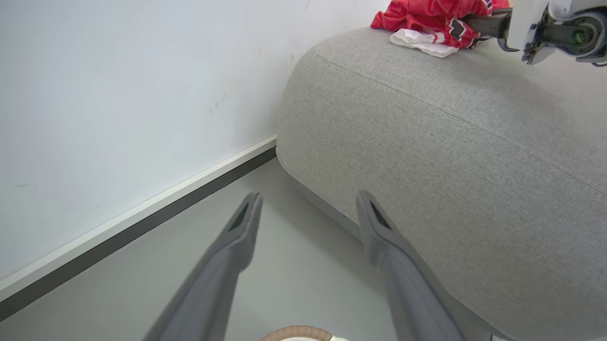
Which one's nearer, point column 522, row 236 or point column 504, row 295?
1. point column 522, row 236
2. point column 504, row 295
Answer: 1
Give the depth of point column 552, row 177 relative to the camera.
1. 16 inches
2. 5 inches
3. 9 inches
Answer: 3
Can you tell how far point column 117, row 71 is from the camera?
1. 16 inches
2. 23 inches
3. 11 inches
4. 33 inches
Answer: 3
does point column 219, row 76 sit further than 30 inches away from the lens
1. Yes
2. No
Answer: 2
How far is point column 146, row 269 from where the picture was taken?
1. 16 inches
2. 9 inches
Answer: 1
what depth is point column 304, row 262 at
1. 11 inches
2. 18 inches
3. 7 inches
Answer: 2
